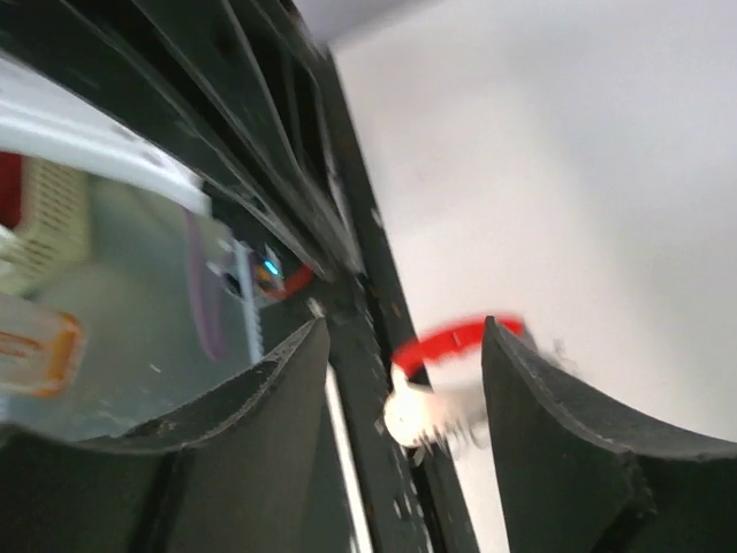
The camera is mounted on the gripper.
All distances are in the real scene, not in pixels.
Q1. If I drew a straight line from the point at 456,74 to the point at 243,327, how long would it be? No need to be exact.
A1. around 0.36 m

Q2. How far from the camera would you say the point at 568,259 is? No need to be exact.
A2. around 0.42 m

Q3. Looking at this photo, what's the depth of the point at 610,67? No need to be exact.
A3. around 0.47 m

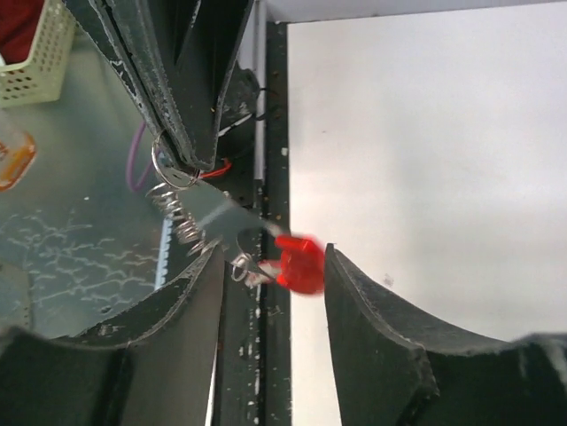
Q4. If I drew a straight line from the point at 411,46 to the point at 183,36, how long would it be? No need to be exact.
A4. around 0.56 m

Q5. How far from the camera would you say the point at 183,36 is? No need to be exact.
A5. around 0.13 m

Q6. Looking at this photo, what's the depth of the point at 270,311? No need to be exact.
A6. around 0.44 m

